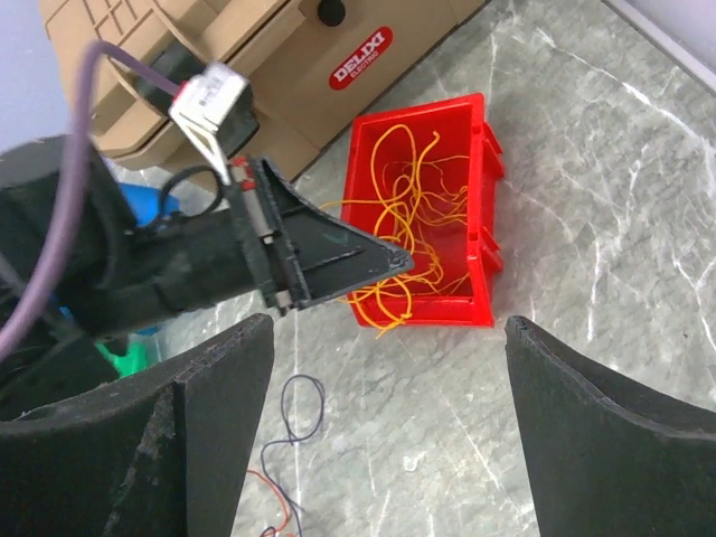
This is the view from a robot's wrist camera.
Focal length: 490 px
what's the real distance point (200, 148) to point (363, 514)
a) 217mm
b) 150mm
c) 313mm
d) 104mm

c)

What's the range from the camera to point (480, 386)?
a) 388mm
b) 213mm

a)

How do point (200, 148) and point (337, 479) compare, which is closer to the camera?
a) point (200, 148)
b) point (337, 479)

a)

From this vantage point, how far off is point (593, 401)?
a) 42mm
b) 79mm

b)

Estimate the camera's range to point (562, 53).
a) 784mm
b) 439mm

b)

